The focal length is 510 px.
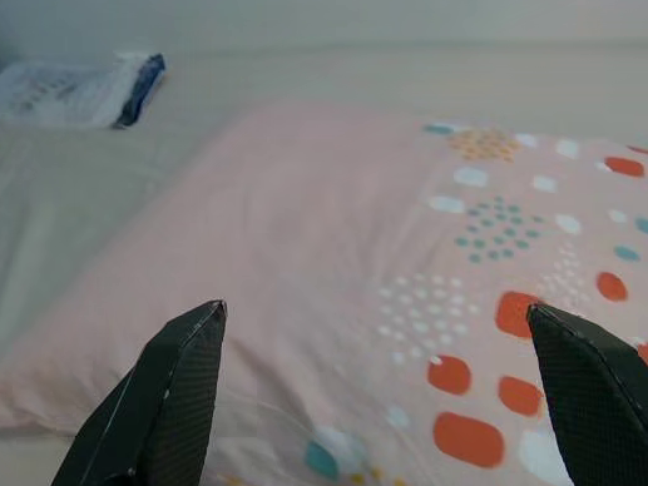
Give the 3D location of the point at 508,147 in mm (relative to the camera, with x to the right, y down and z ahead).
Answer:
(144, -75, 399)

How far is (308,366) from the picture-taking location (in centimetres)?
30.8

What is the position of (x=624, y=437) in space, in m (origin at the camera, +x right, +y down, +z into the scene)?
(0.044, 0.029, 0.074)

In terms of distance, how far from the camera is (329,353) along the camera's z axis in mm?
308

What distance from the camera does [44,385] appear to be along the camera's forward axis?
14.39 inches

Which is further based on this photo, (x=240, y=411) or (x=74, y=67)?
(x=74, y=67)

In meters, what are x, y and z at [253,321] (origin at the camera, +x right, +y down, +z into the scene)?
(-0.045, 0.050, 0.329)

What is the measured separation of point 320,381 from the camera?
0.30 meters

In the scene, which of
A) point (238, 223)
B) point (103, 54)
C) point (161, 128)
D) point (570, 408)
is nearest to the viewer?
point (570, 408)

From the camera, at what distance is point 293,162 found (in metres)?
0.41

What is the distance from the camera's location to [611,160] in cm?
39.9

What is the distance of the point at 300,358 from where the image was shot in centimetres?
31.1

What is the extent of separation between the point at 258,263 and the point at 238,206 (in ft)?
0.20

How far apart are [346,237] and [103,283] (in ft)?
0.60

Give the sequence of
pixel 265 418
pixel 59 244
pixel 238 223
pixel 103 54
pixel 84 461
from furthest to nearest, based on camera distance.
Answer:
pixel 103 54 → pixel 59 244 → pixel 238 223 → pixel 265 418 → pixel 84 461

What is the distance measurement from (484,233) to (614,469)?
0.888 feet

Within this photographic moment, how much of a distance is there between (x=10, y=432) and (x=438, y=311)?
0.40 meters

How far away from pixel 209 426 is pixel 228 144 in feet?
1.25

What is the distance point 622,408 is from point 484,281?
9.75 inches

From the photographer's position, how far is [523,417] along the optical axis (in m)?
0.27

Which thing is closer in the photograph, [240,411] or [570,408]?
[570,408]

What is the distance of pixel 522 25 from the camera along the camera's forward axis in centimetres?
82.8
